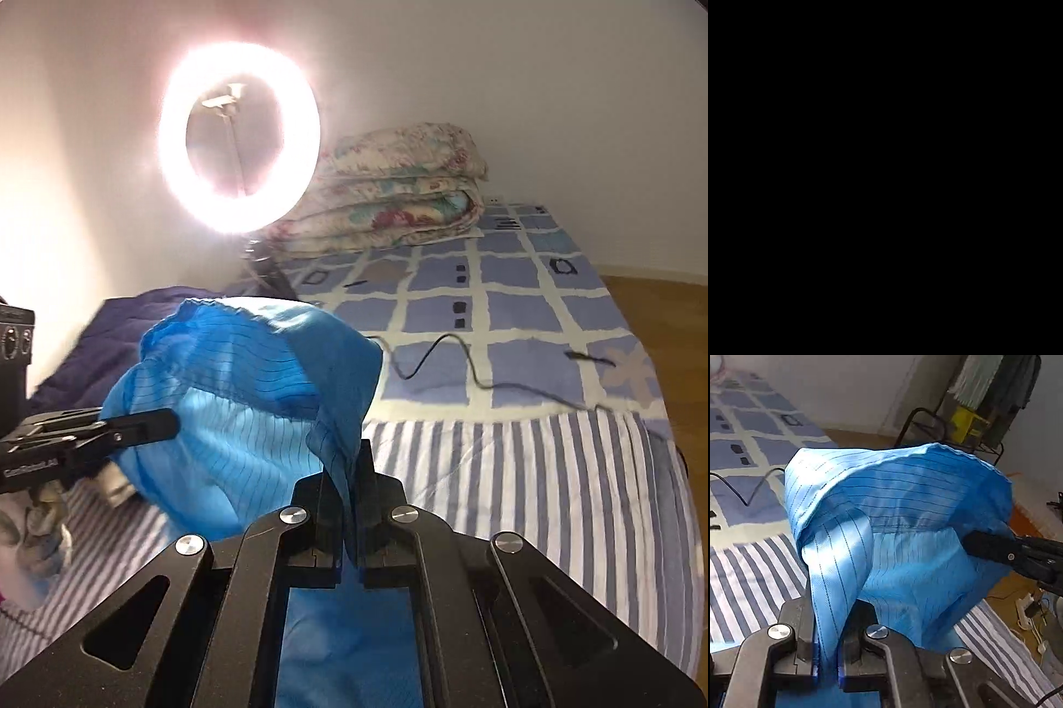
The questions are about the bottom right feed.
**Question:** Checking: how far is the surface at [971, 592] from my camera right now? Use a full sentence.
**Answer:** Relative to the camera, the surface at [971, 592] sits at a depth of 0.2 m.

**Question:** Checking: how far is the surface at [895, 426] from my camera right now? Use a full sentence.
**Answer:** Relative to the camera, the surface at [895, 426] sits at a depth of 2.2 m.

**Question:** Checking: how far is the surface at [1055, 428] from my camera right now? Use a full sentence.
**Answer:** Relative to the camera, the surface at [1055, 428] sits at a depth of 2.7 m.

